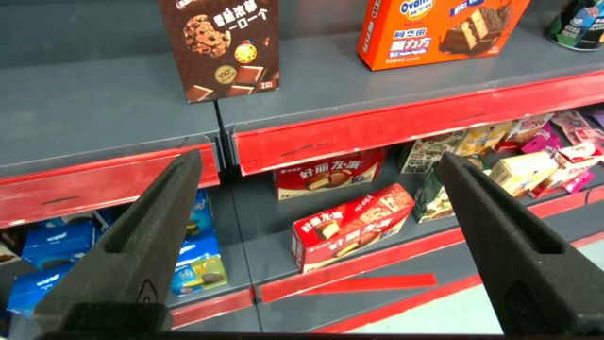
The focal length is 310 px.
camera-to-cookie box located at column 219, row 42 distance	237 millimeters
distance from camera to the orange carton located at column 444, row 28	308 millimeters
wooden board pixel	not in frame
